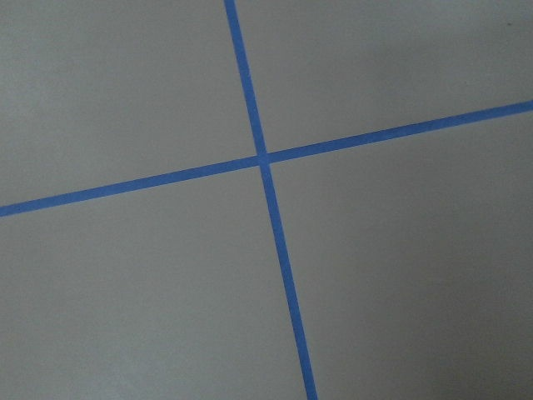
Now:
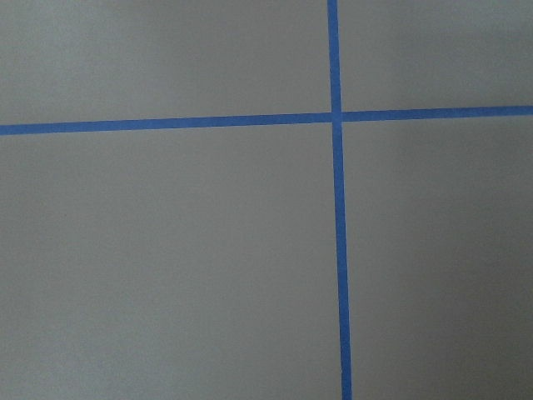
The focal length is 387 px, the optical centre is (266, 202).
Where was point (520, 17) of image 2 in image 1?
[439, 22]
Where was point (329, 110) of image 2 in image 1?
[255, 154]
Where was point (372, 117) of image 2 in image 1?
[300, 153]
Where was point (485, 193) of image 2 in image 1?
[428, 213]
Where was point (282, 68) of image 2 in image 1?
[200, 118]
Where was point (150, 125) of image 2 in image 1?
[75, 197]
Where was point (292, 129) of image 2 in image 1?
[220, 178]
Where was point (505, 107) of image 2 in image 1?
[435, 121]
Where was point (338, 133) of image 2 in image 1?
[268, 175]
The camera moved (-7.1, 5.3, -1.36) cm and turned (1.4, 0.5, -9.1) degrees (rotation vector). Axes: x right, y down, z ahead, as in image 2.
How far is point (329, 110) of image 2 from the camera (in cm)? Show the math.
Match in image 1: (255, 154)
Lens distortion: small
With the camera's turn undone = (255, 154) rotated by (-1.4, -0.5, 9.1) degrees = (259, 162)
Disparity in x = 259 - 329 = -70 px
Pixels from centre = 259 - 266 = -7 px
Depth = (focal length · move right - pixels from centre · move ahead) / disparity = (387 · (-7.1) - (-7) · (-1.36)) / (-70) = (-2747.7 - 9.52) / (-70) = -2757.22 / (-70) = 39.4 cm
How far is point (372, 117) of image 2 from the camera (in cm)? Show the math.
Match in image 1: (300, 153)
Lens distortion: small
With the camera's turn undone = (300, 153) rotated by (-1.4, -0.5, 9.1) degrees = (303, 168)
Disparity in x = 303 - 372 = -69 px
Pixels from centre = 303 - 266 = 37 px
Depth = (focal length · move right - pixels from centre · move ahead) / disparity = (387 · (-7.1) - 37 · (-1.36)) / (-69) = (-2747.7 - (-50.32)) / (-69) = -2697.38 / (-69) = 39.1 cm
